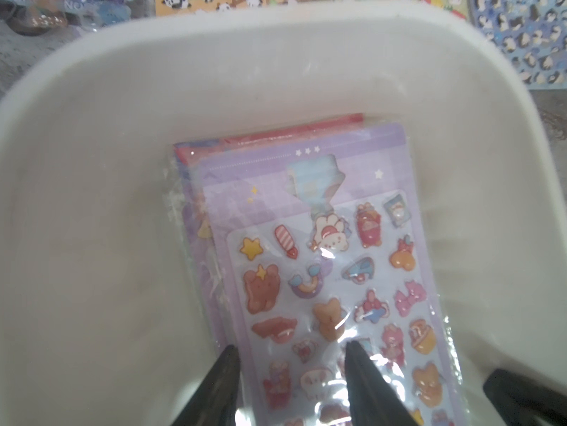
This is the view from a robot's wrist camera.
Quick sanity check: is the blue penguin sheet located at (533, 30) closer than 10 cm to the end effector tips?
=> no
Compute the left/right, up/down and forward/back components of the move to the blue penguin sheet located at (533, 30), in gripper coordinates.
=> 16.9 cm right / 12.2 cm up / 14.3 cm forward
